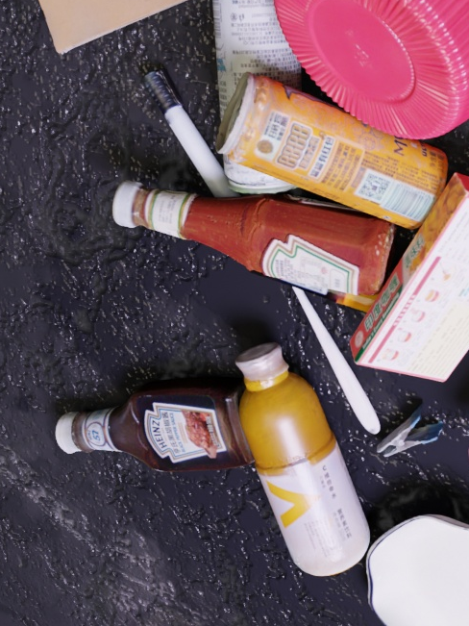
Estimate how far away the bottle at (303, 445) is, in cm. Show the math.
Opposite edges: (253, 347), (343, 572)
Actual size across the view ≈ 19.3 cm
Size in pixels = √((343 - 253)² + (572 - 347)²) = 242 px
Focal length ≈ 880 px
Distance from the camera = focal length × actual size / size in pixels = 880 × 19.3 / 242 = 70.2 cm
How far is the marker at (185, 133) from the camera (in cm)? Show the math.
Opposite edges: (148, 71), (227, 197)
Actual size across the view ≈ 11.3 cm
Size in pixels = √((227 - 148)² + (197 - 71)²) = 149 px
Distance from the camera = focal length × actual size / size in pixels = 880 × 11.3 / 149 = 66.7 cm
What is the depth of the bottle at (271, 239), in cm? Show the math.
Opposite edges: (112, 203), (387, 264)
Actual size across the view ≈ 20.4 cm
Size in pixels = √((387 - 112)² + (264 - 203)²) = 282 px
Distance from the camera = focal length × actual size / size in pixels = 880 × 20.4 / 282 = 63.7 cm
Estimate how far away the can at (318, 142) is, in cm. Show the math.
Opposite edges: (226, 107), (437, 196)
Actual size across the view ≈ 15.0 cm
Size in pixels = √((437 - 226)² + (196 - 107)²) = 229 px
Distance from the camera = focal length × actual size / size in pixels = 880 × 15.0 / 229 = 57.6 cm
